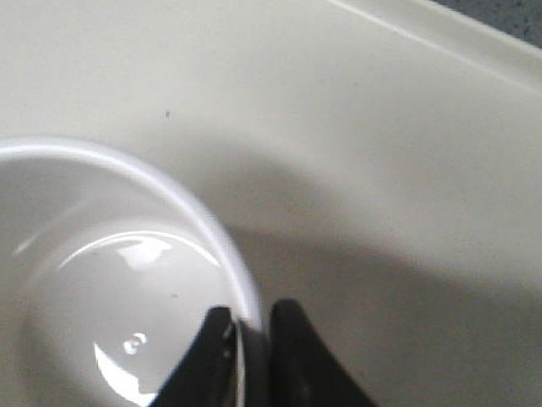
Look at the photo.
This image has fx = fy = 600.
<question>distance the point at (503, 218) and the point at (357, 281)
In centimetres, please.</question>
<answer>5.3cm.</answer>
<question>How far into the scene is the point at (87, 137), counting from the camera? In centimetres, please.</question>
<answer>21.3cm.</answer>
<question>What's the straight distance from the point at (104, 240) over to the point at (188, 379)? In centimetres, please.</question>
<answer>9.6cm.</answer>
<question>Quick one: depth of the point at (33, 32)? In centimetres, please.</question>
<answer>22.0cm.</answer>
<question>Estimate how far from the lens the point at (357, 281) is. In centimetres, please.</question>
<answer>20.3cm.</answer>
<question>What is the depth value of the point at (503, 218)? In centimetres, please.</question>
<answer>20.4cm.</answer>
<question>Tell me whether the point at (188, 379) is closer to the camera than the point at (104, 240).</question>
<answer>Yes.</answer>
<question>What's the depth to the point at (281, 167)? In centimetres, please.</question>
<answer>20.9cm.</answer>
